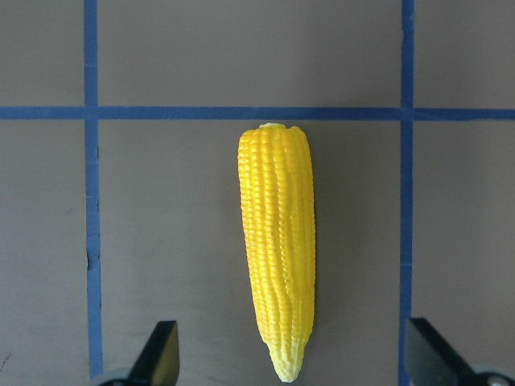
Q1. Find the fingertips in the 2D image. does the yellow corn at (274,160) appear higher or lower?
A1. higher

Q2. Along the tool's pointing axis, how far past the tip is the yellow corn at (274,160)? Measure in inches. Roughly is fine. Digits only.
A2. 3

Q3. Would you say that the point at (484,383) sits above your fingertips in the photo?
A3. no

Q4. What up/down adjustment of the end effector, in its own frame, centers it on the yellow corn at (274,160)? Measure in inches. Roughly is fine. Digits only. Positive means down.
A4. -3

